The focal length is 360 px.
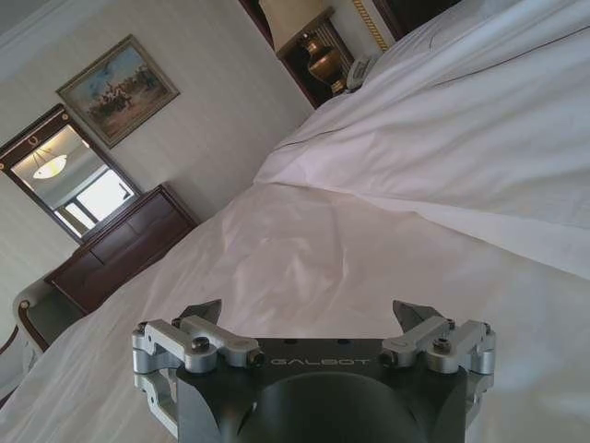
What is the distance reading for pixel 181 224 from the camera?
9.691 ft

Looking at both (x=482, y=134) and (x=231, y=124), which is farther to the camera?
(x=231, y=124)

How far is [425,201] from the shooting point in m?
0.366

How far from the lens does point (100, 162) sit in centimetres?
314.0

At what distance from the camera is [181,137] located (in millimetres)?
3295

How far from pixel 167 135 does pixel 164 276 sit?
2485mm

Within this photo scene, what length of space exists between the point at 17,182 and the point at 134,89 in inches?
48.70

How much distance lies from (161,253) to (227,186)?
90.4 cm

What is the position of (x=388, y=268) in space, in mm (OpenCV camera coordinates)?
(104, 46, 385)

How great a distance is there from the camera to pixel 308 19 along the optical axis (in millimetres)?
2027

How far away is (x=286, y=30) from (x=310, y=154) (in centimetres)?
163.0

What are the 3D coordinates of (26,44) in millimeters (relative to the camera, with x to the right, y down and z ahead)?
(-2130, -1449, 2889)

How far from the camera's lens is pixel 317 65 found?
2218 millimetres

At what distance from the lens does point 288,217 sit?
76.2cm

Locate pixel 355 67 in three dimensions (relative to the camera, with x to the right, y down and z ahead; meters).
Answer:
(0.362, -0.879, 2.018)

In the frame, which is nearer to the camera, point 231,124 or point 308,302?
point 308,302

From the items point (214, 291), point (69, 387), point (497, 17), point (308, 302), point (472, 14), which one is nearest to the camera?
point (308, 302)

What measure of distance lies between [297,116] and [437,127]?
326.1 cm

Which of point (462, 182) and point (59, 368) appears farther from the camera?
point (59, 368)

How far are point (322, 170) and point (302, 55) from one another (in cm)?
292.9

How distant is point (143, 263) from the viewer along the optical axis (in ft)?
9.609

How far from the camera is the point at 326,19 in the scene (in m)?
2.241

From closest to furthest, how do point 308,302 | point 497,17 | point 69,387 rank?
1. point 308,302
2. point 497,17
3. point 69,387
